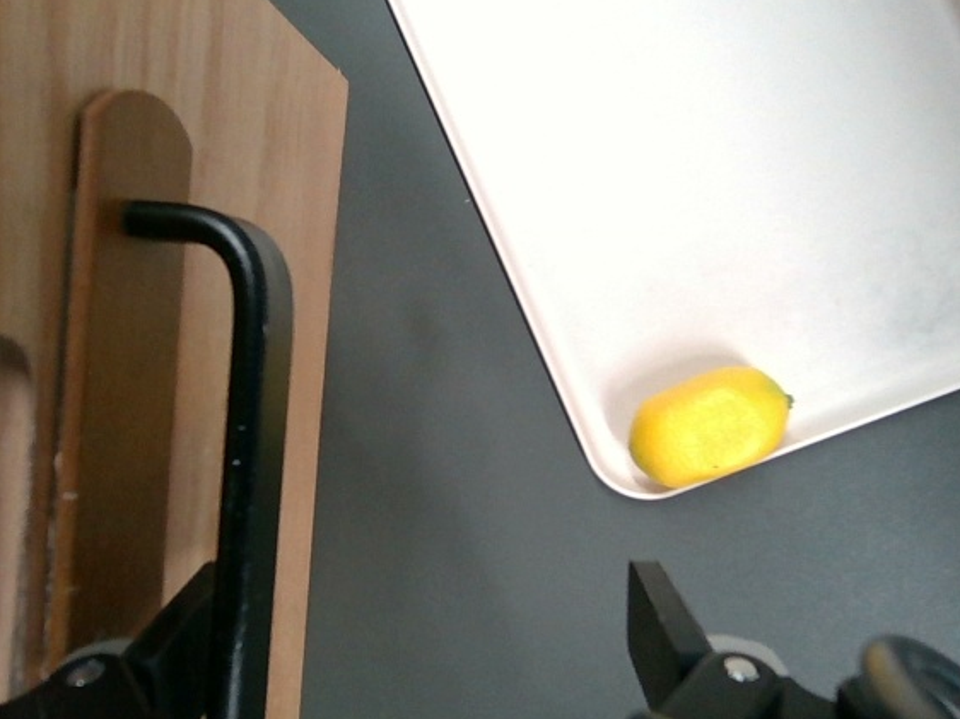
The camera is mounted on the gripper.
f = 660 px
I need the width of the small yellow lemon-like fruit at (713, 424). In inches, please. About 2.0 inches, judging by the image.
